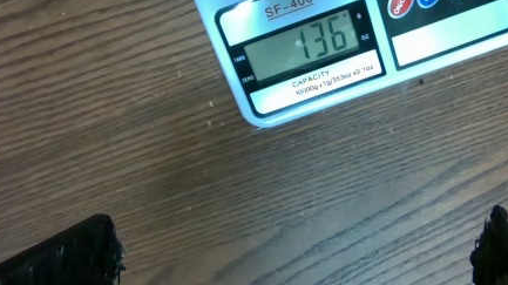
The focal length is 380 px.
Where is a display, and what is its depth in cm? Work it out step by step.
Pixel: (318, 41)
Edges: (251, 65), (353, 28)
Size in pixels = sqrt((353 - 251)**2 + (65 - 28)**2) = 109 px
Actual size ~ 5.2 cm
Depth = focal length * actual size / size in pixels = 380 * 5.2 / 109 = 18.1 cm
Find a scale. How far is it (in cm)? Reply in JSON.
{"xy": [349, 2], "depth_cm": 17.7}
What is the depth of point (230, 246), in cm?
21.9
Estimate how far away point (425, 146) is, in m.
0.211
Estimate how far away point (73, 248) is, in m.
0.078
